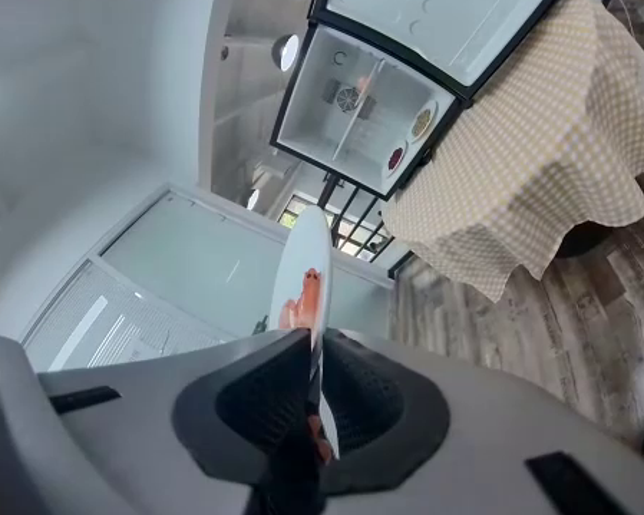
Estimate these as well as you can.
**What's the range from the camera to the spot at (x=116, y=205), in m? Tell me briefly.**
From the lens, the spot at (x=116, y=205) is about 1.448 meters away.

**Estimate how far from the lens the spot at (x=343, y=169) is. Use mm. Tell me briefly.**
The distance from the camera to the spot at (x=343, y=169) is 691 millimeters.

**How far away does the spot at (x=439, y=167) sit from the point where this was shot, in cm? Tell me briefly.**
The camera sees the spot at (x=439, y=167) at a depth of 53.8 centimeters.

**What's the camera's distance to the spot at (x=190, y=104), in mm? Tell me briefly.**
Seen from the camera, the spot at (x=190, y=104) lies at a depth of 1293 millimeters.

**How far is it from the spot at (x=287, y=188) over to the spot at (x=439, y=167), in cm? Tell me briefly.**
The real-world distance between the spot at (x=287, y=188) and the spot at (x=439, y=167) is approximately 462.9 centimeters.

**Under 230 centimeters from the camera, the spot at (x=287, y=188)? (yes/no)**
No.

